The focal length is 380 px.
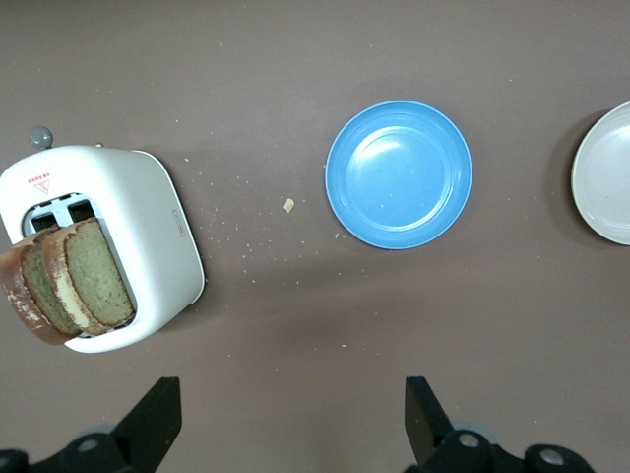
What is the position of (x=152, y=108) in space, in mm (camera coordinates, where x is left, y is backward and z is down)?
(231, -527, -183)

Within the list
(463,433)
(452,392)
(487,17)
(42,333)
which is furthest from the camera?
(452,392)

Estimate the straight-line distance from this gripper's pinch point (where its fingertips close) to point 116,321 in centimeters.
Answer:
28.8

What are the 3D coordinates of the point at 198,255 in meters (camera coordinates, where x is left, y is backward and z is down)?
(0.171, -0.543, 0.021)

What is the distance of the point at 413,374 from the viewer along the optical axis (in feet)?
1.903

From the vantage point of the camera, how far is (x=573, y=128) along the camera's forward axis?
20.46 inches

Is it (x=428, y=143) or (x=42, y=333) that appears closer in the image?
(x=42, y=333)

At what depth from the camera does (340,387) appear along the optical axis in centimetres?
58.6

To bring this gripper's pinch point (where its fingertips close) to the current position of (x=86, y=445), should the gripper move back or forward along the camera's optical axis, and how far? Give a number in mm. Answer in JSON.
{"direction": "back", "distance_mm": 62}

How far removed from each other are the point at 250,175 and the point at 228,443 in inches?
16.68

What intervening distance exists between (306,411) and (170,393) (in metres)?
0.500

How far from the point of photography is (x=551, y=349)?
57.0cm

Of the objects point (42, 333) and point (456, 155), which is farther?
point (456, 155)

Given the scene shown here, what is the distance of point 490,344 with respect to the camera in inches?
22.47

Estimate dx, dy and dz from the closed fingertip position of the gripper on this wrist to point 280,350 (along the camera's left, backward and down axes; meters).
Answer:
(0.047, -0.414, 0.104)

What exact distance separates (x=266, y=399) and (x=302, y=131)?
408 millimetres

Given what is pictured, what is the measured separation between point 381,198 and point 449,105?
0.156 meters

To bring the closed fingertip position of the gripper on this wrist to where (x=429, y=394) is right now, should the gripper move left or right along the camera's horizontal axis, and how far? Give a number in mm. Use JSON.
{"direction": "right", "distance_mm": 49}

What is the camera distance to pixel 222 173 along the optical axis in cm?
53.9

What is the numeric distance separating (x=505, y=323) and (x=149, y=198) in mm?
523

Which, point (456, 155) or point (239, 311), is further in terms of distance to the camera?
point (239, 311)

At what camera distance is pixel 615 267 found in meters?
0.548

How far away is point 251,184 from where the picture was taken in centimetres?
54.1

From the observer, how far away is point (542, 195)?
0.535 m

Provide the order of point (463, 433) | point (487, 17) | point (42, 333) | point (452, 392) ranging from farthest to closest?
point (452, 392) > point (487, 17) > point (42, 333) > point (463, 433)

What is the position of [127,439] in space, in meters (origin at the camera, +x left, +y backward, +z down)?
(0.057, -0.113, 0.060)

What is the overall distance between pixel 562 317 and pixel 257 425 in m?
0.493
